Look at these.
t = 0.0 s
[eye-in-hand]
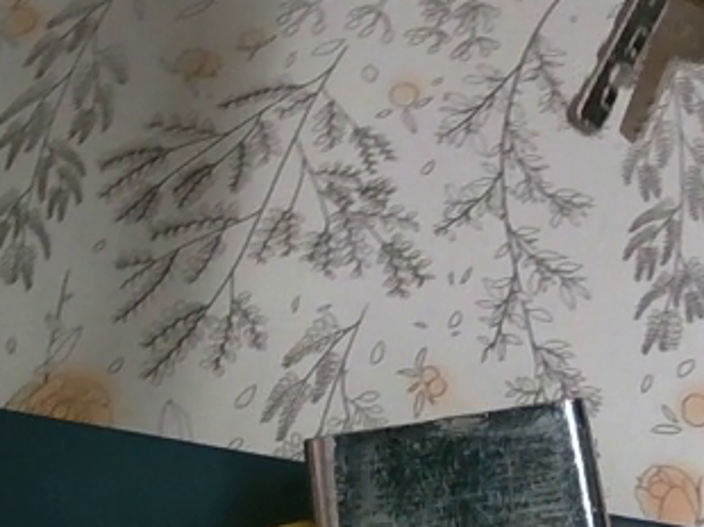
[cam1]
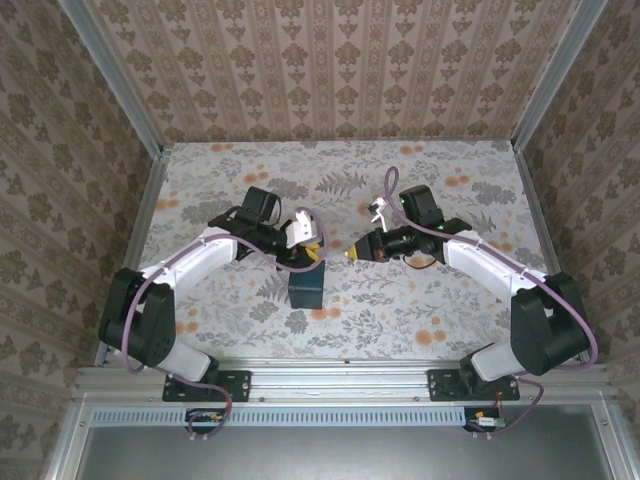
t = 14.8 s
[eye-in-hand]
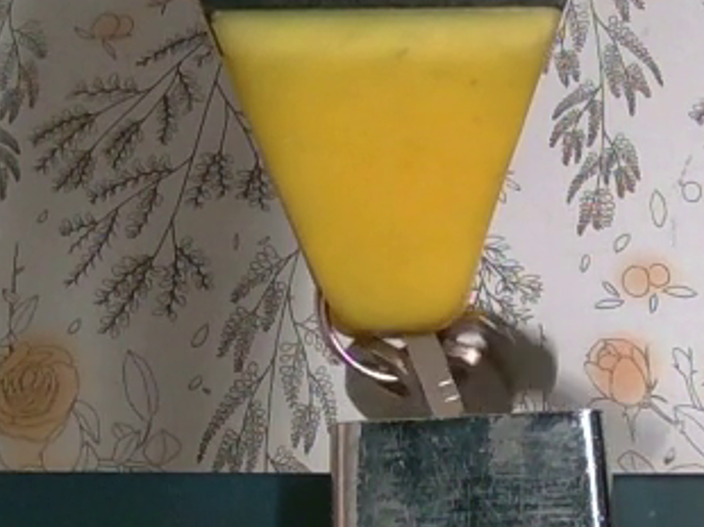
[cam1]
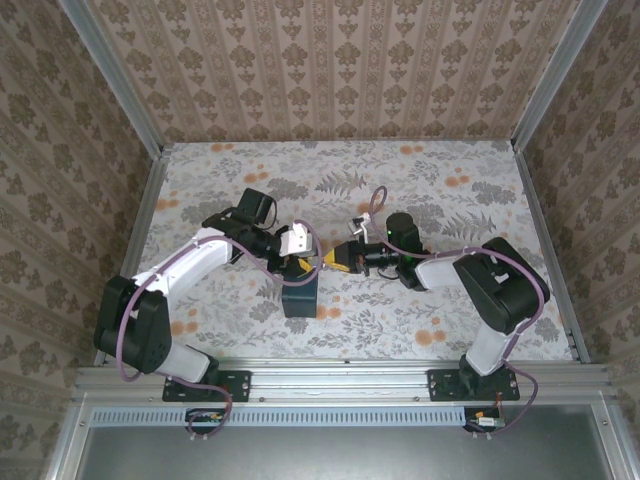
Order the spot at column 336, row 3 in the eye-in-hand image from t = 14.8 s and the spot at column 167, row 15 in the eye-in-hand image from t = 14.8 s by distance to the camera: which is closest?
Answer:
spot at column 336, row 3 in the eye-in-hand image from t = 14.8 s
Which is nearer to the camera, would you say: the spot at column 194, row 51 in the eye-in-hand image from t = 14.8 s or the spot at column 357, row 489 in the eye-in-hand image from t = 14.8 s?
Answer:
spot at column 357, row 489 in the eye-in-hand image from t = 14.8 s
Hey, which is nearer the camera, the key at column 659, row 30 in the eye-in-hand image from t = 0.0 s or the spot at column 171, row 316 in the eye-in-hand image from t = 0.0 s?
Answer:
key at column 659, row 30 in the eye-in-hand image from t = 0.0 s
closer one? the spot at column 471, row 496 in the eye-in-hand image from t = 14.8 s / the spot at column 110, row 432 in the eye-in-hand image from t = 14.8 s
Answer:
spot at column 471, row 496 in the eye-in-hand image from t = 14.8 s
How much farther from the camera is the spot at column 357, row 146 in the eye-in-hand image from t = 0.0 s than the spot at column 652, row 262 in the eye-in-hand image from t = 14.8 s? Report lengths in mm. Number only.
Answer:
37
